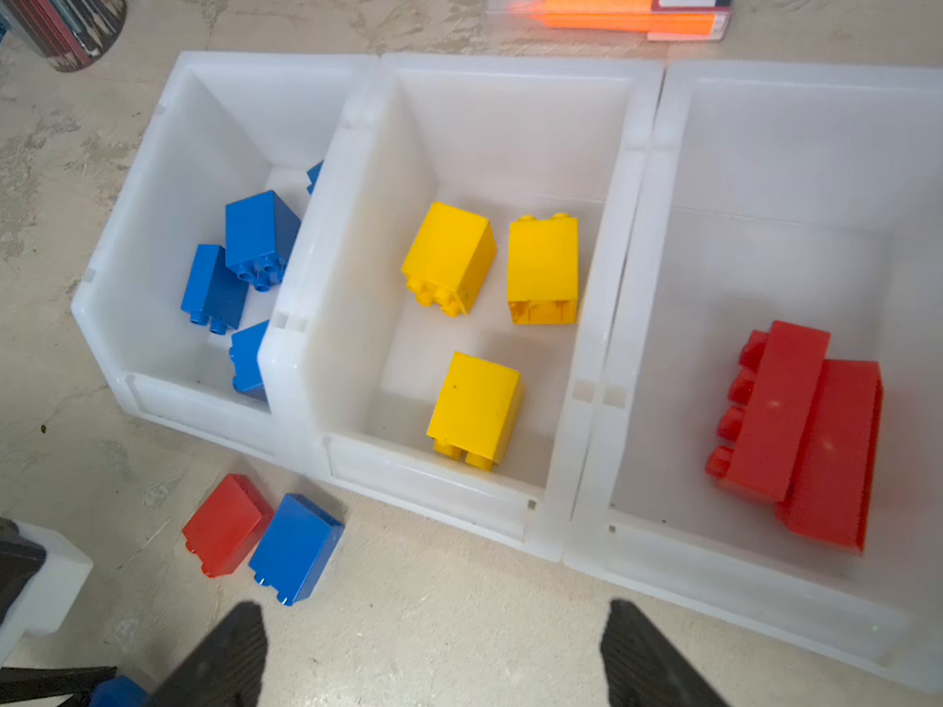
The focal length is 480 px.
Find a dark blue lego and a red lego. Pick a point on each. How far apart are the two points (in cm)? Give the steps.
Dark blue lego: at (212, 300), depth ≈ 27.5 cm
Red lego: at (231, 521), depth ≈ 25.2 cm
Gap across the image ≈ 11.3 cm
Depth gap = 27.5 - 25.2 = 2.3 cm
Distance = sqrt(gap across the image^2 + depth gap^2) = sqrt(11.3^2 + 2.3^2) = 11.5 cm
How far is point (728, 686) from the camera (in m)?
0.19
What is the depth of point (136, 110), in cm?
38.2
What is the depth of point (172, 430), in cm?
29.5
